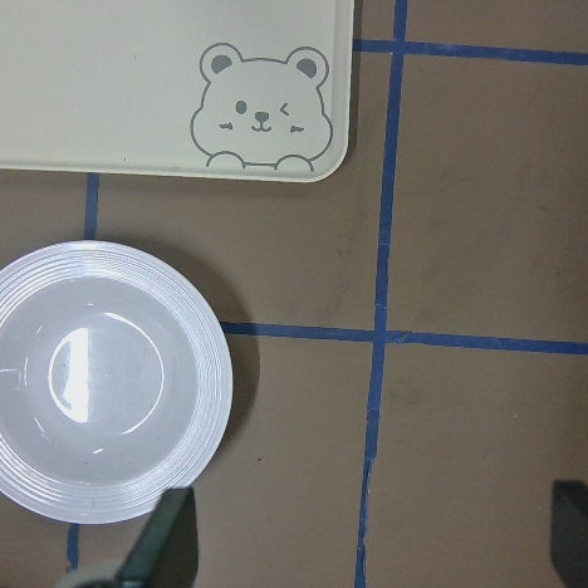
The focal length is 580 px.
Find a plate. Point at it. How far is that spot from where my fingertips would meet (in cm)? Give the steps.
Where the fingertips would meet: pixel (369, 496), depth ~ 16.0 cm
Plate: pixel (91, 381), depth ~ 48.0 cm
Ahead = object depth - fingertip depth = 48.0 - 16.0 = 32.0 cm
Right of the fingertips ~ -20.5 cm
Down from the fingertips ~ 2.0 cm
Total distance = sqrt(ahead**2 + right**2 + down**2) = sqrt(32.0**2 + (-20.5)**2 + 2.0**2) = 38.1 cm
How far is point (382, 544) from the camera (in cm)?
49.3
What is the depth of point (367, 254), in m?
0.486
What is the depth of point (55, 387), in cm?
47.9
